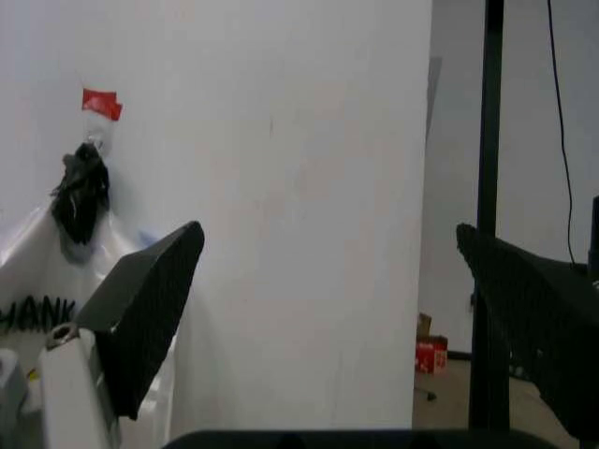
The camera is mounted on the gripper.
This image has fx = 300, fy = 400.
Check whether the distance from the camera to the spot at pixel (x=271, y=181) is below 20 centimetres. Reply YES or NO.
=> NO
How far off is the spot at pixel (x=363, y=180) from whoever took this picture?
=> 48 centimetres
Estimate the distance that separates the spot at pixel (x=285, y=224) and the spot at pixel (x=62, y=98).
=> 37 centimetres
